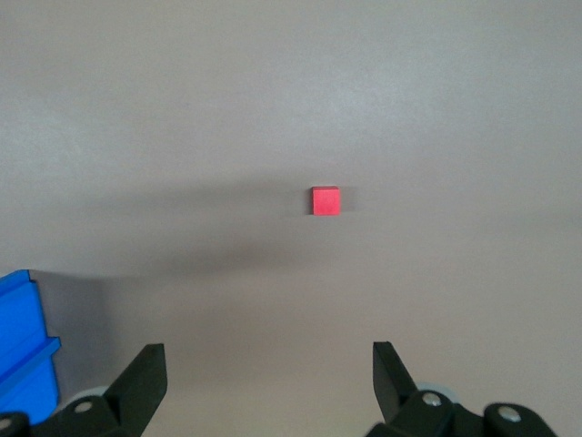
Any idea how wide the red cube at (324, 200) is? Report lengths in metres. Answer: 0.038
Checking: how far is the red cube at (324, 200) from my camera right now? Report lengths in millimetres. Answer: 474
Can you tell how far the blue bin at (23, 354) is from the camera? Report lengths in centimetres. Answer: 50.8
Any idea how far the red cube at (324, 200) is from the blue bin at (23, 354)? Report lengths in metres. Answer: 0.490
